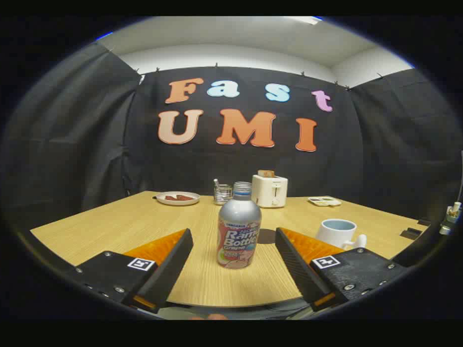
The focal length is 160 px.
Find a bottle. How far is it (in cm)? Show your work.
Location: (240, 213)
Opposite edges: (218, 223), (259, 226)
Apparent size = √((259 − 218)² + (226 − 223)²) = 41 px
Real size ≈ 5.5 cm
Distance from the camera = focal length × real size / apparent size = 160 × 5.5 / 41 = 21.5 cm
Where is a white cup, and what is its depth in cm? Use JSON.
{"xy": [333, 232], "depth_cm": 18.8}
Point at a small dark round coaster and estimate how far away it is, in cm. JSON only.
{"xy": [267, 234], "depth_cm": 35.5}
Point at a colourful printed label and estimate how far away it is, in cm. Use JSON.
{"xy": [238, 234], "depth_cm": 19.6}
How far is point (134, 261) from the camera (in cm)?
6.7
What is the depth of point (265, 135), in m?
0.840
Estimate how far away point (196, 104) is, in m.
0.855
